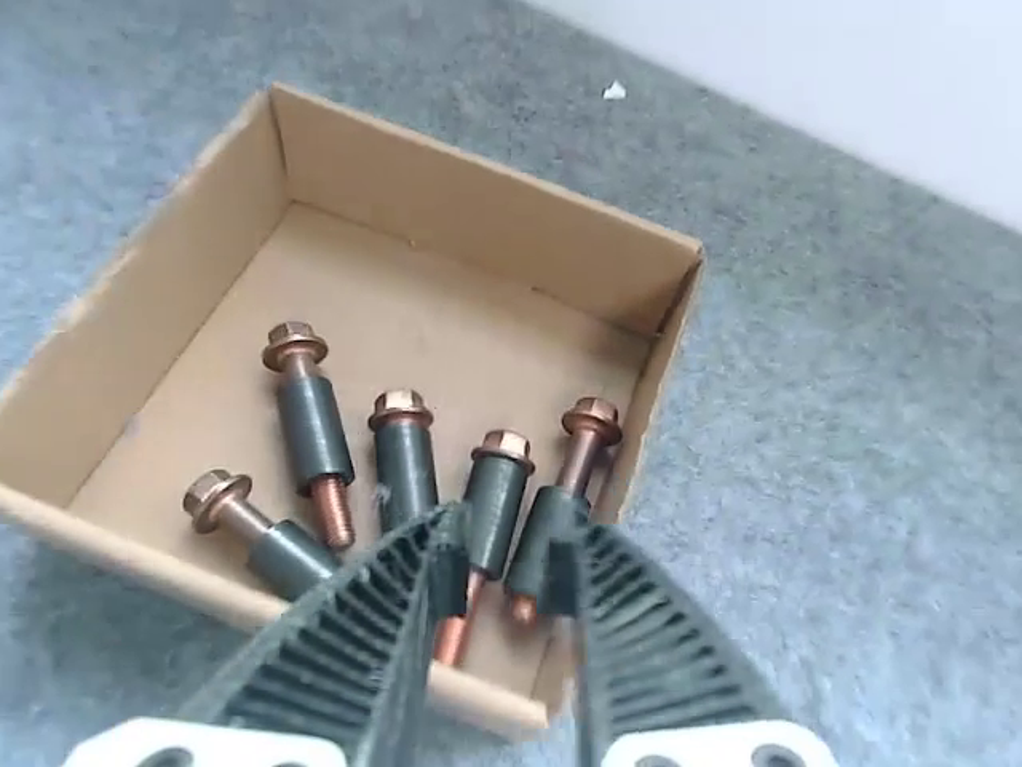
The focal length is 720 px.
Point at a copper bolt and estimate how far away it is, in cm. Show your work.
Pixel: (591, 422)
Edges: (556, 481), (609, 401)
Size in the image = sqrt((609 - 556)**2 + (481 - 401)**2) = 96 px
Actual size ~ 3.1 cm
Depth = focal length * actual size / size in the image = 720 * 3.1 / 96 = 23.2 cm
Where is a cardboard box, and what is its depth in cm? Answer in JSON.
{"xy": [455, 278], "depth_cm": 27.1}
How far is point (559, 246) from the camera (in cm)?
24.7
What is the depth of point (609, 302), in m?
0.260
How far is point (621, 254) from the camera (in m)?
0.239
